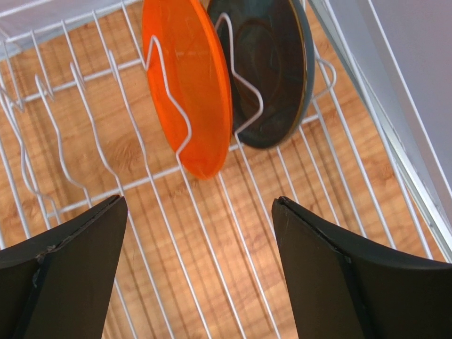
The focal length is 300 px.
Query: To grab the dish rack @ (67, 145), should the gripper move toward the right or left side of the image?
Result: Left
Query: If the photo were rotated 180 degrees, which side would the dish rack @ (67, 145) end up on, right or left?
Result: Right
